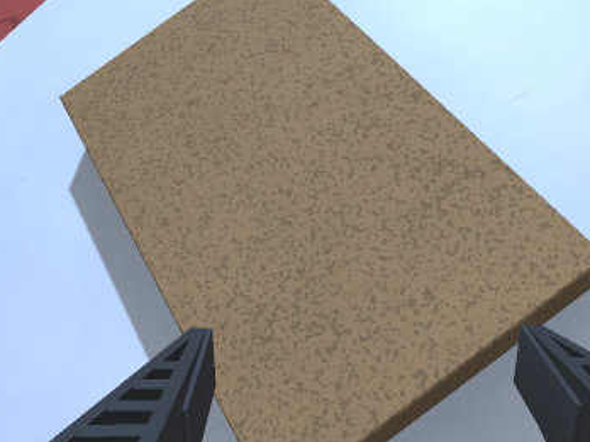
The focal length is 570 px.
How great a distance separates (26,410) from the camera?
0.832ft

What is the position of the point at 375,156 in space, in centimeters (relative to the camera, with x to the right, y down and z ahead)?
(3.1, -2.5, 21.8)

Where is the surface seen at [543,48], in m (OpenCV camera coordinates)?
(0.110, -0.076, 0.249)

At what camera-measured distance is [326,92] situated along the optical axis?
0.24 meters

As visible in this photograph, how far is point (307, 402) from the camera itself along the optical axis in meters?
0.19

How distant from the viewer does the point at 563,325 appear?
198 millimetres

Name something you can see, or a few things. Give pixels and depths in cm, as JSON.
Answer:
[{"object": "box", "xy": [317, 222], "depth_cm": 21.4}]

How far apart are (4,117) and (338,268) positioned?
244 mm

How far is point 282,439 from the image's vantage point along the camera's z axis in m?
0.18

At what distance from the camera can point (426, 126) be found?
0.22 meters

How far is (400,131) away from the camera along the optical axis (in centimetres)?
22.0

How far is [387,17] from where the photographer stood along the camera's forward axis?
0.28 meters
